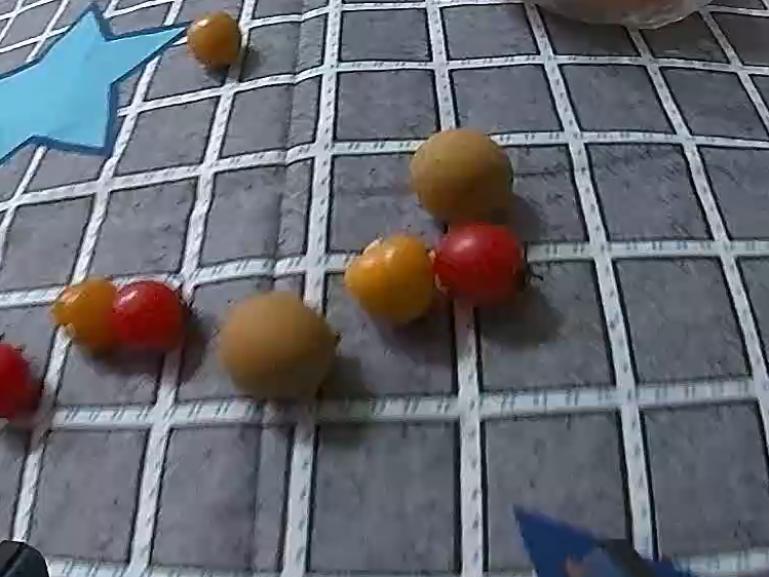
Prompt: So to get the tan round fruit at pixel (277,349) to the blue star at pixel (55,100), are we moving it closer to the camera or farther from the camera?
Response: farther

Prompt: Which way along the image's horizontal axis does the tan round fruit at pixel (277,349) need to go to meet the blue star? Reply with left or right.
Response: left

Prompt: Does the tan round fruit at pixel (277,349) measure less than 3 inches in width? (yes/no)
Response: Yes.

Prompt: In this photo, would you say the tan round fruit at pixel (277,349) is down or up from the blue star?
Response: down

